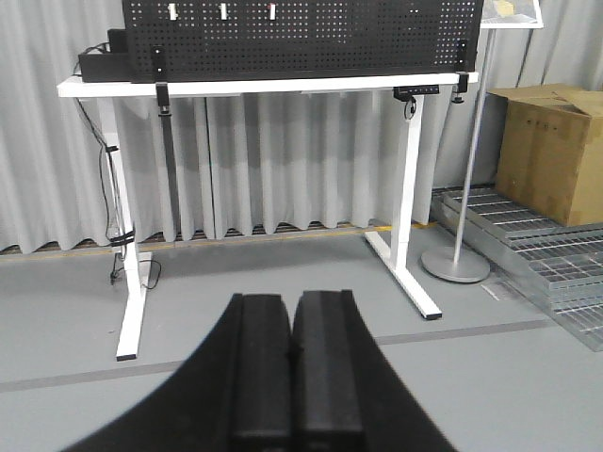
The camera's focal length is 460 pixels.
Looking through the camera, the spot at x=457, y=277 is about 1.88 metres away.
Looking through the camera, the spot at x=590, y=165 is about 1.77 metres away.
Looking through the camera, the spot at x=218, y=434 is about 0.07 metres away.
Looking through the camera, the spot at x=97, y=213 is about 2.04 metres away.
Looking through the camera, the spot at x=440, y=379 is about 1.38 metres away.
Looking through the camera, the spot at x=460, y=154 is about 2.44 metres away.
